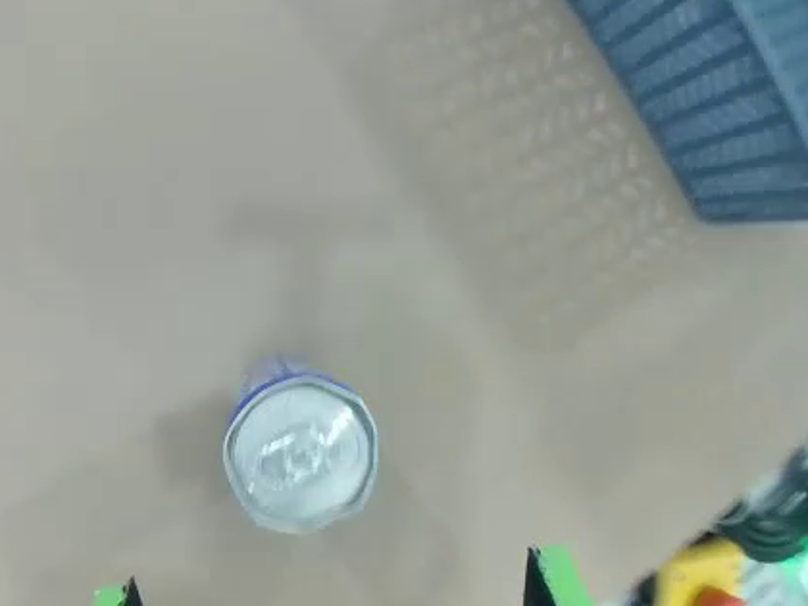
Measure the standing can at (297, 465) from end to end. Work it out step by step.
Physical size ≈ 5.4 cm
Opposite edges: (281, 532), (320, 375)
Apparent size = √((320 - 281)² + (532 - 375)²) = 162 px
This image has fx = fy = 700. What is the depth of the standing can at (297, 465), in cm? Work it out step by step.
Distance from the camera = focal length · physical size / apparent size = 700 · 5.4 / 162 = 23.3 cm
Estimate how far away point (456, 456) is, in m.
0.36
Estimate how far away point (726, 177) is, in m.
0.31
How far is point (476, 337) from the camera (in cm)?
35.7
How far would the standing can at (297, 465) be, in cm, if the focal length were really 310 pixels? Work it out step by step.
Distance from the camera = focal length · physical size / apparent size = 310 · 5.4 / 162 = 10.3 cm
